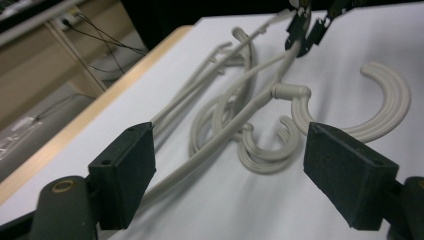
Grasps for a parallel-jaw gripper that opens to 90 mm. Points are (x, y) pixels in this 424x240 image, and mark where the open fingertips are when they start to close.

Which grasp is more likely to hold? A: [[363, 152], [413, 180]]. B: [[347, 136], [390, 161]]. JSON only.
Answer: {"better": "B", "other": "finger_hits_object"}

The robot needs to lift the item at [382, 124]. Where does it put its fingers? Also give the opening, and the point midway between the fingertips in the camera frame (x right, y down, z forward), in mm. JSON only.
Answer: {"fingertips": [[360, 109], [416, 115]], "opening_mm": 41, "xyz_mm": [163, -7, 200]}

